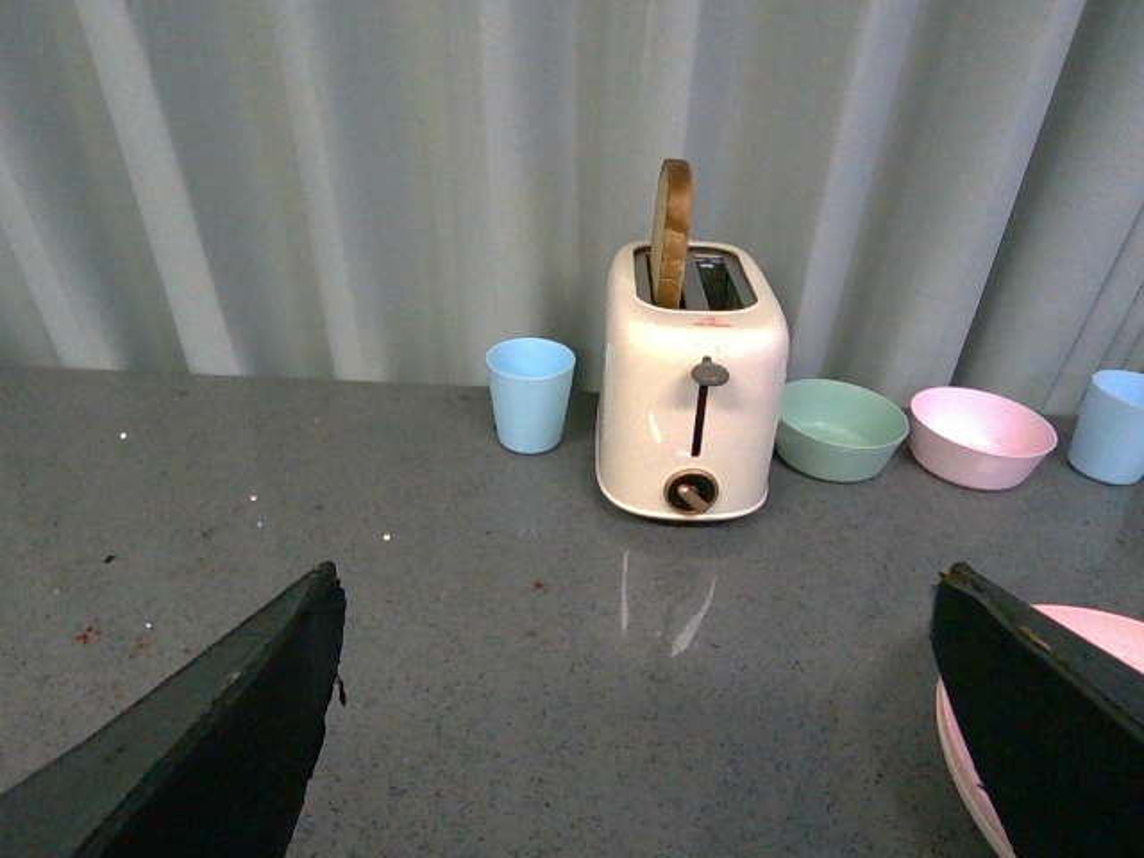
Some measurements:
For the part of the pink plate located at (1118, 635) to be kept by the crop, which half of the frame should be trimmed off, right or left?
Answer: left
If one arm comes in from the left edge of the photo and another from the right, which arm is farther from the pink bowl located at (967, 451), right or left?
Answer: left
